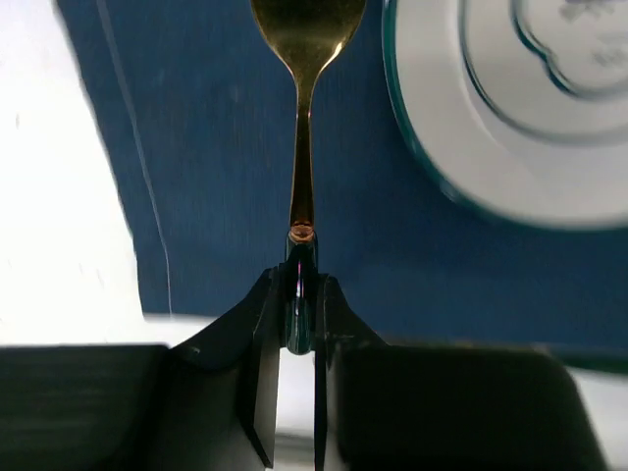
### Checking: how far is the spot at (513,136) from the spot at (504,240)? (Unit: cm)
6 centimetres

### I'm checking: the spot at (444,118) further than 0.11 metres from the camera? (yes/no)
yes

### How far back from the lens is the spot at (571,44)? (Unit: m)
0.15 metres

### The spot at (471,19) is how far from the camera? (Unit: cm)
15 centimetres

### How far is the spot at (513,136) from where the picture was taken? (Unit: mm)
169 millimetres

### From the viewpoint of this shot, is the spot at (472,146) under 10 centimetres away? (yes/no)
no

